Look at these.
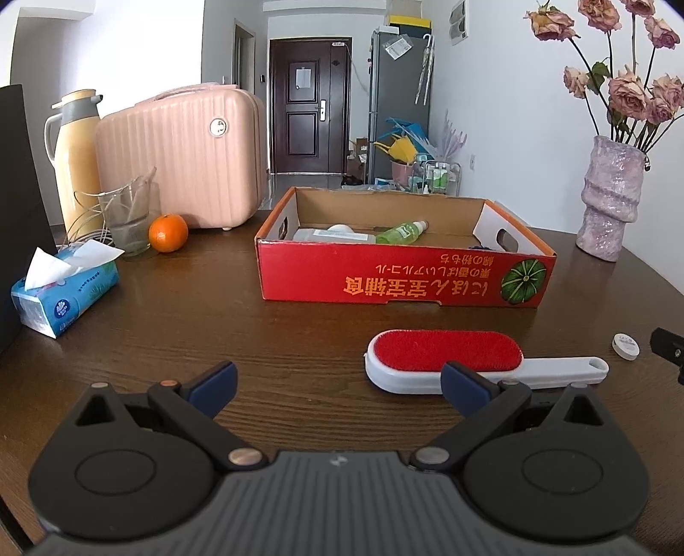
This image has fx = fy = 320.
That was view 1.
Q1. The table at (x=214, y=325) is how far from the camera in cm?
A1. Approximately 29.5 cm.

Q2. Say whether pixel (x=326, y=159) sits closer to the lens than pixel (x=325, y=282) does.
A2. Nope.

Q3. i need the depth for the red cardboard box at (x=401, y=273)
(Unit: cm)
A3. Approximately 31.0 cm.

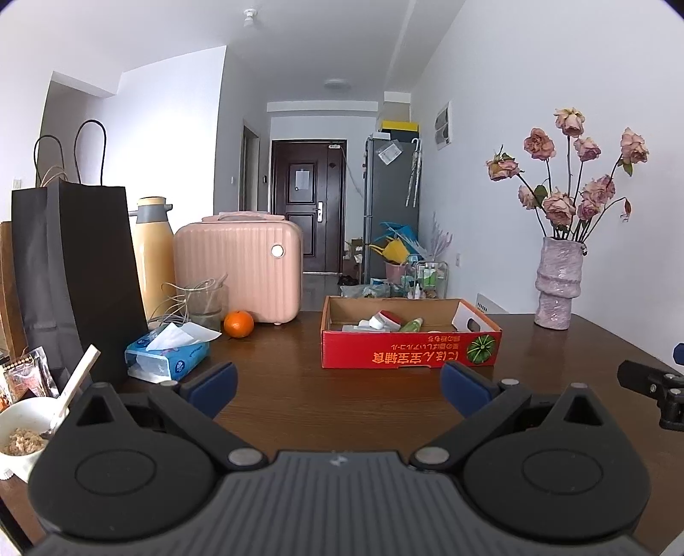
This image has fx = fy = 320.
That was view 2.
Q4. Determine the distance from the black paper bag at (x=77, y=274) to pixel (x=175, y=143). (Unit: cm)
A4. Approximately 287.1 cm.

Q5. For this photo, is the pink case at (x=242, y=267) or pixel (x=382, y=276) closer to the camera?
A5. The pink case at (x=242, y=267).

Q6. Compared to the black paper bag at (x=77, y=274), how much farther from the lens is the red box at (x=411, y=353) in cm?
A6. Approximately 20.6 cm.

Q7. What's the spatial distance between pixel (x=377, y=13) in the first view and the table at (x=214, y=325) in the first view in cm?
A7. Approximately 480.6 cm.

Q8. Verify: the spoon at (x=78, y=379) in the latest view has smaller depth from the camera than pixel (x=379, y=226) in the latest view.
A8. Yep.

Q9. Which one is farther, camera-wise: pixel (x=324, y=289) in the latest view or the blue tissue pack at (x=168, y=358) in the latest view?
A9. Pixel (x=324, y=289) in the latest view.

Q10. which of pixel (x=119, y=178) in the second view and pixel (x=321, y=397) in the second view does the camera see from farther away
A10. Pixel (x=119, y=178) in the second view.

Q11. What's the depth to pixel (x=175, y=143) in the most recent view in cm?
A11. Approximately 254.8 cm.

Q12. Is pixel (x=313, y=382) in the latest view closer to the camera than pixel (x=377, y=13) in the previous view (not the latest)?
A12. Yep.

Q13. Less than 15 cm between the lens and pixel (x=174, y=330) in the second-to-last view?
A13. Nope.

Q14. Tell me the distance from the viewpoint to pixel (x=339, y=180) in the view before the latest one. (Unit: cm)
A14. Approximately 423.0 cm.

